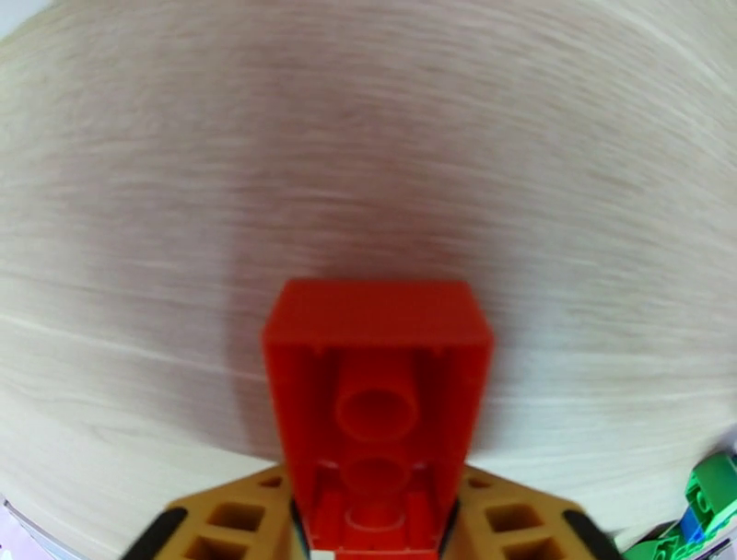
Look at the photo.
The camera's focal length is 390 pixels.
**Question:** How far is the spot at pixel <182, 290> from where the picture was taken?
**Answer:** 7.3 centimetres

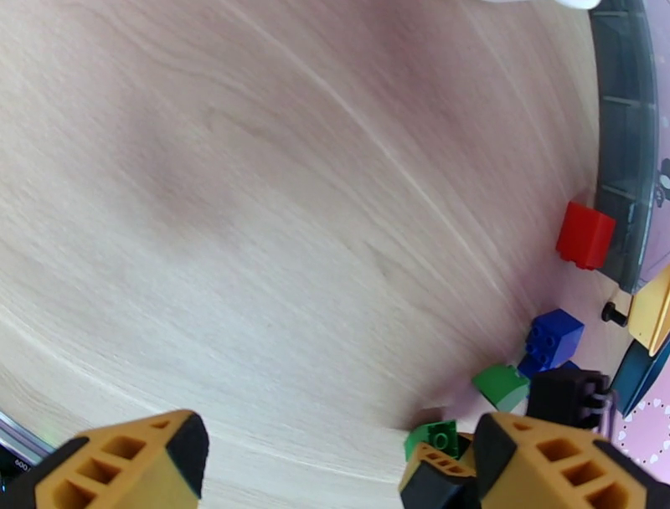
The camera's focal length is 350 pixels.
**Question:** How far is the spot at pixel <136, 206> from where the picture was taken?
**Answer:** 12.6 centimetres

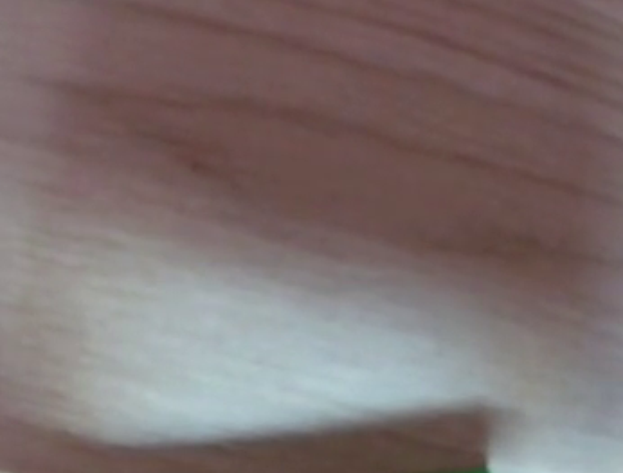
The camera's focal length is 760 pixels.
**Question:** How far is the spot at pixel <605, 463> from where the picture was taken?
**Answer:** 10.5 centimetres

